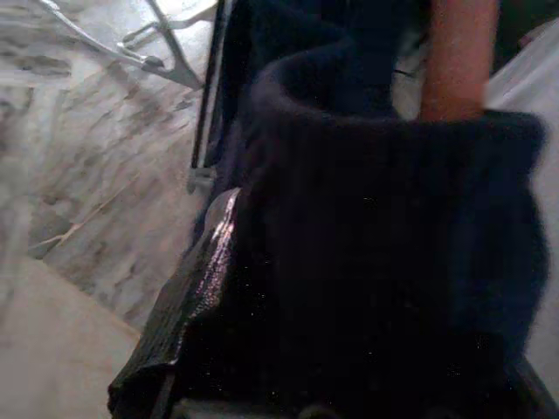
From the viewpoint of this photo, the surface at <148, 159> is 0.85 m away.
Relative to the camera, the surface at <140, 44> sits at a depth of 1.02 m.
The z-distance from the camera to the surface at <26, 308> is 0.65 m.
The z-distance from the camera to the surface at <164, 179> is 0.84 m.
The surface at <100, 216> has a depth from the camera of 0.76 m.
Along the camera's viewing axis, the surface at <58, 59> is 0.94 m out.
